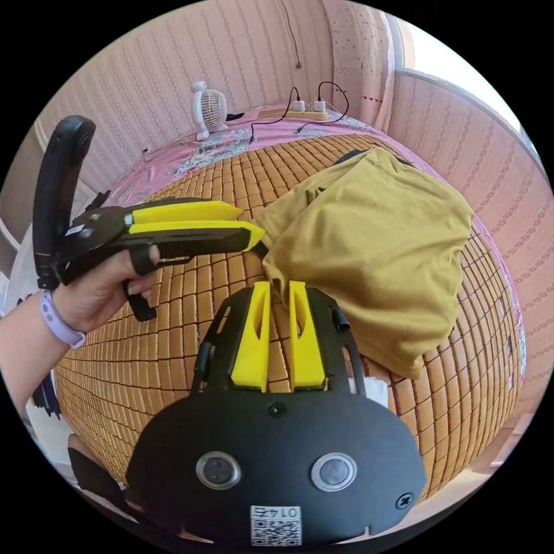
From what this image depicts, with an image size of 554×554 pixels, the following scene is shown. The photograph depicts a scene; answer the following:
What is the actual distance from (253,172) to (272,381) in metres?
0.41

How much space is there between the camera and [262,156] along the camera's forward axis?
1.173ft

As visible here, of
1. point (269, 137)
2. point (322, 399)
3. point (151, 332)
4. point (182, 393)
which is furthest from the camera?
point (269, 137)

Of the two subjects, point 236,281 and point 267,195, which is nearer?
point 236,281

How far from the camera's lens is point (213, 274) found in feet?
0.73

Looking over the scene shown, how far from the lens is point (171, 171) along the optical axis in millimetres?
478

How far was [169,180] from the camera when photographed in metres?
0.43

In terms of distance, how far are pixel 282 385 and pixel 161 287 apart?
0.790 ft

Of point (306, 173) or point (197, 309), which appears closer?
point (197, 309)

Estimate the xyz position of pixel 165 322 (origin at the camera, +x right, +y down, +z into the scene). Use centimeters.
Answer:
(-17.2, 5.9, 20.6)

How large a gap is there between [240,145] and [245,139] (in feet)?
0.17

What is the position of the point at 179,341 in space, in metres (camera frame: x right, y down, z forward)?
(-0.137, 0.081, 0.190)

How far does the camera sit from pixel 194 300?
0.21 m

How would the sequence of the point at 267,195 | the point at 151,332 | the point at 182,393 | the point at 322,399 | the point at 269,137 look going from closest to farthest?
the point at 322,399 < the point at 182,393 < the point at 151,332 < the point at 267,195 < the point at 269,137

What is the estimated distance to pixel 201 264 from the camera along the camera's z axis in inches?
9.28

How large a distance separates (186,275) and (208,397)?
229 millimetres

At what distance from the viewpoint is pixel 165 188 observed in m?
0.41

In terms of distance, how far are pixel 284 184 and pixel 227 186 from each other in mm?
132

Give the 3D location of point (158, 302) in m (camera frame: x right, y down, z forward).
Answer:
(-0.198, 0.032, 0.222)

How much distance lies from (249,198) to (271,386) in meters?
0.30

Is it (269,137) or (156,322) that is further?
(269,137)

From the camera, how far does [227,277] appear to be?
218 mm

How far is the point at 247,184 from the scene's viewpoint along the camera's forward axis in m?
0.30
